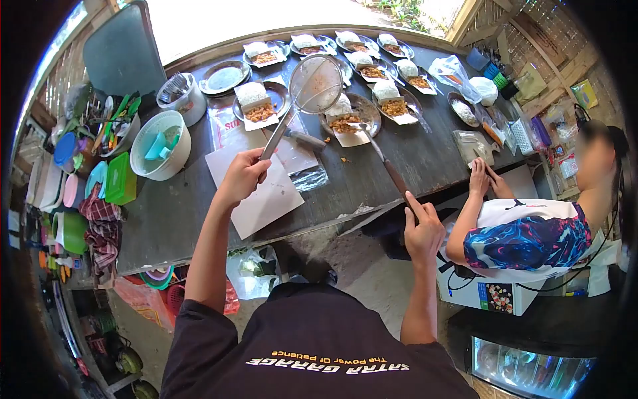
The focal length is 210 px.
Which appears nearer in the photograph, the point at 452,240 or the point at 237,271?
the point at 452,240

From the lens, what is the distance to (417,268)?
14.10 inches

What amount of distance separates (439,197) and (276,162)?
1.37 m

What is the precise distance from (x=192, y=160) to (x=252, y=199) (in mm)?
243

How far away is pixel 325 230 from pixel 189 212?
1.06m

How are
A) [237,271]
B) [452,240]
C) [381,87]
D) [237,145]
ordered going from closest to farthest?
[452,240] → [237,145] → [381,87] → [237,271]

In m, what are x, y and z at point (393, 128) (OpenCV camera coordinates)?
(0.229, -0.244, 0.595)

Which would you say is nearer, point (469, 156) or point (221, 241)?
point (221, 241)

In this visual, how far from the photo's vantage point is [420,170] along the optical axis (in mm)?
572

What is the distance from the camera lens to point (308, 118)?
58.0 cm

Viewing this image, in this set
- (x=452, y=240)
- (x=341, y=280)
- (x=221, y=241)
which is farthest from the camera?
(x=341, y=280)

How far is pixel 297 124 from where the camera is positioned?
0.57 m

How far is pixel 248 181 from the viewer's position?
0.32 metres

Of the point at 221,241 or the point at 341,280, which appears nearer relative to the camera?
the point at 221,241

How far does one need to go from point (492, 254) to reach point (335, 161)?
46.7 centimetres

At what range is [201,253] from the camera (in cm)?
29.7

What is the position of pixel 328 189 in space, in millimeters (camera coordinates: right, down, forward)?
(15, -41, 535)

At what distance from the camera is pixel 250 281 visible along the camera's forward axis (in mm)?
977

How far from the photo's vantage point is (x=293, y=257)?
1.38 metres

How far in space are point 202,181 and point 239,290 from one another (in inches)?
28.89

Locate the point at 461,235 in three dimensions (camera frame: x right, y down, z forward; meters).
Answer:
(0.386, 0.086, 0.468)

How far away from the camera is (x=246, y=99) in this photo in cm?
53.9

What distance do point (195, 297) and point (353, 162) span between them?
19.83 inches
